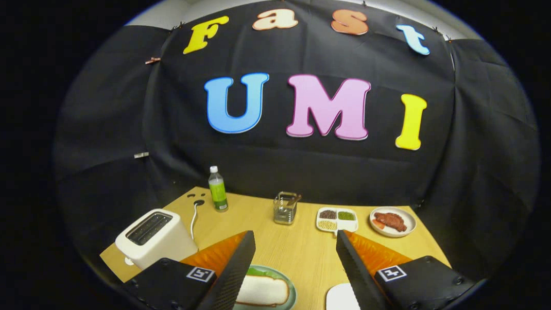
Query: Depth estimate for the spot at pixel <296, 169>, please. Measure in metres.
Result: 0.774 m
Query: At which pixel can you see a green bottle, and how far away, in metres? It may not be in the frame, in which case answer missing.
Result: <217, 189>, 0.645 m
